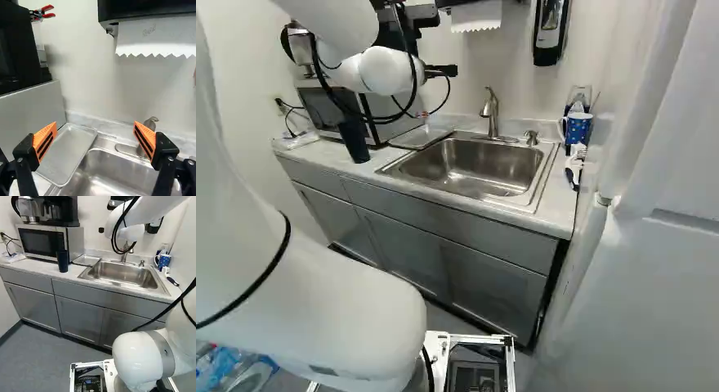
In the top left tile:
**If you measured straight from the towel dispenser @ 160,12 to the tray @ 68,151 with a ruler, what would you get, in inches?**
approximately 23.5 in

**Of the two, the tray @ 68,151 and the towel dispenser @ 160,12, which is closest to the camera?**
the towel dispenser

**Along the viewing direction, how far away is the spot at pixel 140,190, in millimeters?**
approximately 459 mm

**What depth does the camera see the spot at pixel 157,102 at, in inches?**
approximately 18.7 in

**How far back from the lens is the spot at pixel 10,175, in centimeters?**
approximately 9.7 cm

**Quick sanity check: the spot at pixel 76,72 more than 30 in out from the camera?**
no

